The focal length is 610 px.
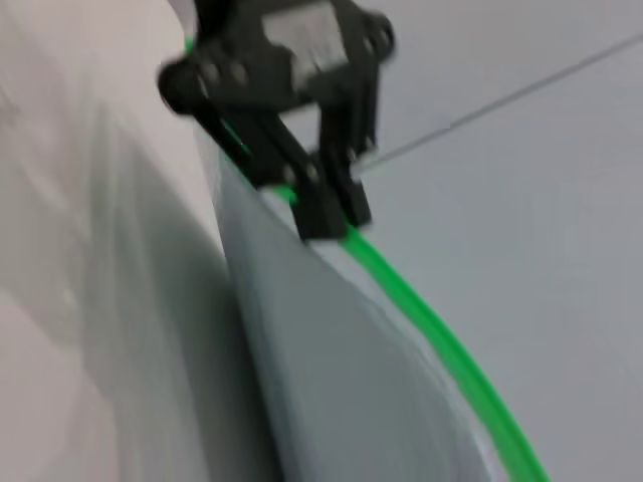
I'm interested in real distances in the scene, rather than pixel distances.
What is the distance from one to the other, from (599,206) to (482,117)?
0.12 metres

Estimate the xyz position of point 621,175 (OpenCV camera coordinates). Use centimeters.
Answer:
(22.6, -5.2, 47.5)

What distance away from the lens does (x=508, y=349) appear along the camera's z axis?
0.47 metres

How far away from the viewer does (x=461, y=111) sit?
0.53 meters

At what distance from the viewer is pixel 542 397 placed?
1.466 ft

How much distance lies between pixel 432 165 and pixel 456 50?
109mm

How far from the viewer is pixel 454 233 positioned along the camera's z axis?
1.664 ft

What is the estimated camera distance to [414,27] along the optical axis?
1.839ft

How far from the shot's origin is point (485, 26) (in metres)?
0.54

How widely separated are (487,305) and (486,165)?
0.388 feet

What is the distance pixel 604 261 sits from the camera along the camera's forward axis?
18.21 inches

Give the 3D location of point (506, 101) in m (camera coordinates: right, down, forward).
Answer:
(0.149, -0.118, 0.513)

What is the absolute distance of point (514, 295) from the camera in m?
0.48

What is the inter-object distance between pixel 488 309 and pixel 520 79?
0.20m

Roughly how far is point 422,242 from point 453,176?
6.3 cm

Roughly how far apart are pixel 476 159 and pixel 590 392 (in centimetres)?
20.3

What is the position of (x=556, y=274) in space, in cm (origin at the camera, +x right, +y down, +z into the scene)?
(17.6, 2.5, 47.2)

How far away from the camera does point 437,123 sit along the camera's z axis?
1.761 feet
